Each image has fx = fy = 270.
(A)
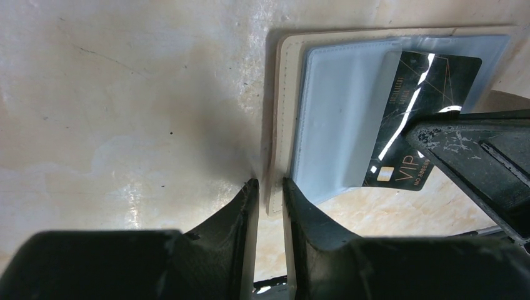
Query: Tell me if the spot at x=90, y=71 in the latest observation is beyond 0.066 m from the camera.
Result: Yes.
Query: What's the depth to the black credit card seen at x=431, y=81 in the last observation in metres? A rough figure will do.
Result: 0.14
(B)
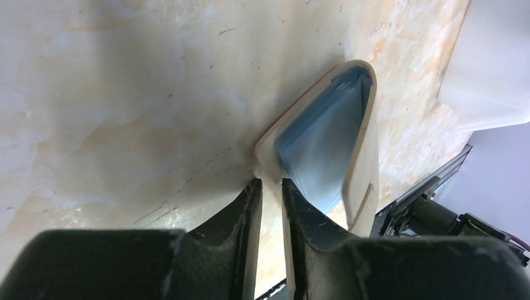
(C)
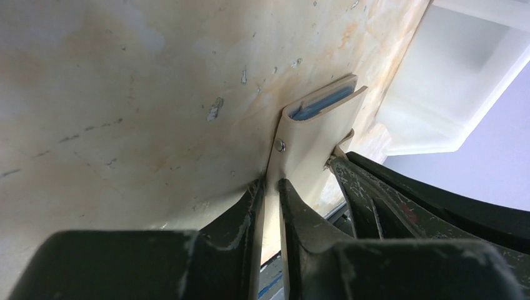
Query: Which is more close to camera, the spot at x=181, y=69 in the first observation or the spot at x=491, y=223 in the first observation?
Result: spot at x=181, y=69 in the first observation
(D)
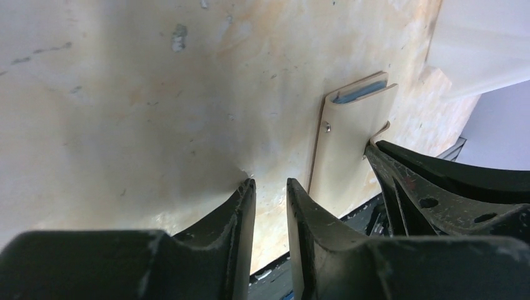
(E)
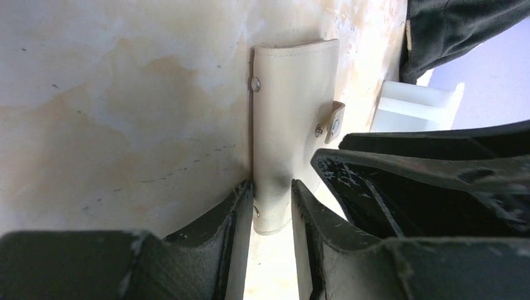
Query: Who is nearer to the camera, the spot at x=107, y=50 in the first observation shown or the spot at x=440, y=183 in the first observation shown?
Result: spot at x=107, y=50 in the first observation shown
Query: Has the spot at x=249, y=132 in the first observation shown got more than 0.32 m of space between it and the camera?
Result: No.
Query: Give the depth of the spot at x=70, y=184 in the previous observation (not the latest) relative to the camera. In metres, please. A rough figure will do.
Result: 0.09
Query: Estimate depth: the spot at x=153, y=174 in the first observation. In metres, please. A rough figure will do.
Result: 0.12
